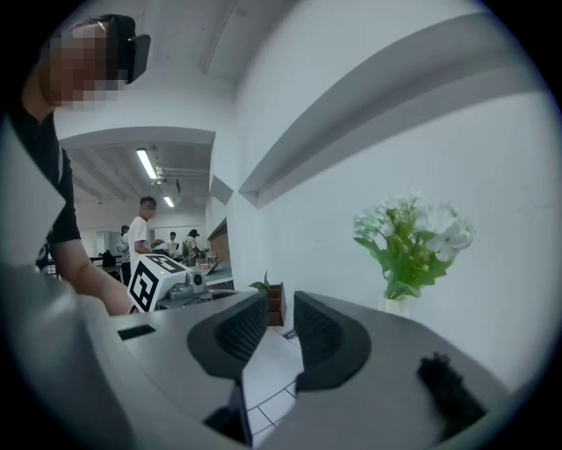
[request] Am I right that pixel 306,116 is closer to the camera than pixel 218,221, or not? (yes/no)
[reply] Yes.
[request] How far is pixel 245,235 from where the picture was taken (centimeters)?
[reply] 97.4 cm.
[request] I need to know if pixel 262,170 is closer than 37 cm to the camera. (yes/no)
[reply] No.
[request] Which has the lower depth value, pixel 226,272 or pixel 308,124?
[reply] Pixel 308,124.
